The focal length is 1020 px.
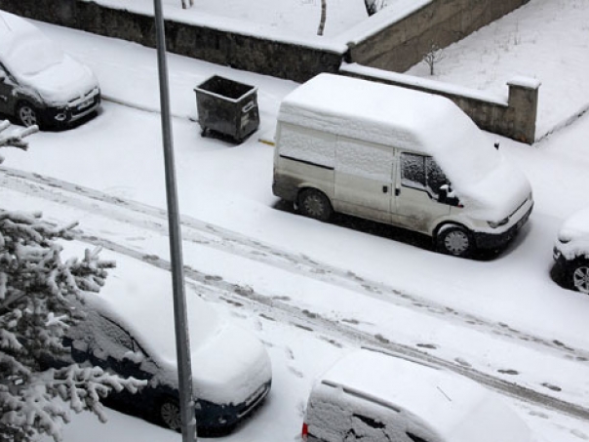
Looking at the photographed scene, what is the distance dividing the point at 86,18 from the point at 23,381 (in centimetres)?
1439

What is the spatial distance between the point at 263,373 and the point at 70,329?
97.4 inches

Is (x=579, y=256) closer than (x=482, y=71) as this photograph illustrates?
Yes

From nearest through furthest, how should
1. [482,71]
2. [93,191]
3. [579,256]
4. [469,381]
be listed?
[469,381], [579,256], [93,191], [482,71]

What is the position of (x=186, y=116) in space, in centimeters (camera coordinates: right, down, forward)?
(-215, -208, 2043)

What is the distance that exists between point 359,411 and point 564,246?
5563mm

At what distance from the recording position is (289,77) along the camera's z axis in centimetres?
2131

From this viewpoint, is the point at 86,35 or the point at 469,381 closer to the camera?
the point at 469,381

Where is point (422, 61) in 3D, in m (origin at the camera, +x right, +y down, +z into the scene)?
(2.78, -3.44, 22.13)

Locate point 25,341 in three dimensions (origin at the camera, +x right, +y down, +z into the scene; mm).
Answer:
(-2819, 1259, 10737)

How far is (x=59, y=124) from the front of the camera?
774 inches

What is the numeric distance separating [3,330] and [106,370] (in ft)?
8.40

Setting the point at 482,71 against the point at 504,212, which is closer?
the point at 504,212

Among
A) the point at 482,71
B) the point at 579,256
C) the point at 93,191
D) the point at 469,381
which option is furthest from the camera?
the point at 482,71

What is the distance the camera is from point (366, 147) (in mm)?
16168

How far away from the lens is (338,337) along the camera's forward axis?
1455 cm

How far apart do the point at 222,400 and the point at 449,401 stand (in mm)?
2884

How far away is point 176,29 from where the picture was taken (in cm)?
2215

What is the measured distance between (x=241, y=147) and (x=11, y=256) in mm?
9063

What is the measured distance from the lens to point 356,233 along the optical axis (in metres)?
16.9

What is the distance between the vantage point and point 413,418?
35.4ft

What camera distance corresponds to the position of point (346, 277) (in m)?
15.8

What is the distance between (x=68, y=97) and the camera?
19501 millimetres
